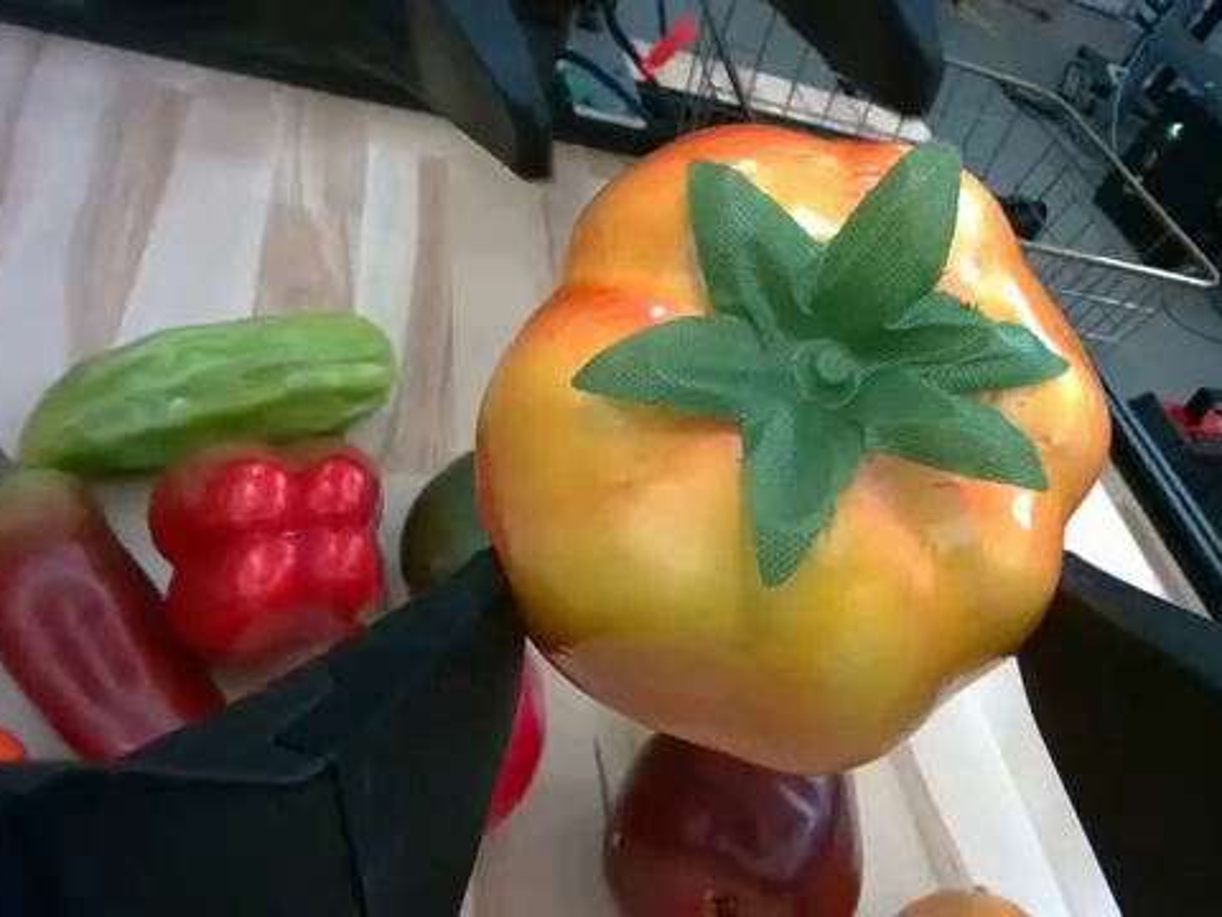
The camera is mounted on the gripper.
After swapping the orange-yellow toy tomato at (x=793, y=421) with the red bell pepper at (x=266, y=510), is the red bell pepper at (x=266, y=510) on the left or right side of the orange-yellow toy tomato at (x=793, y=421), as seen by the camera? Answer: Right.
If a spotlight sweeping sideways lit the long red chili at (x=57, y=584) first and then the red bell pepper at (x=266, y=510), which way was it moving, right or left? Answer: Right.
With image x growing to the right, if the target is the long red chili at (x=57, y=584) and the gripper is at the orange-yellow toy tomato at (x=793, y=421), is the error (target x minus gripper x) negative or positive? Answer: Negative.
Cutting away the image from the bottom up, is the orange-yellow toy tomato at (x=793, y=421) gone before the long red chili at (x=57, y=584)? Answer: No.
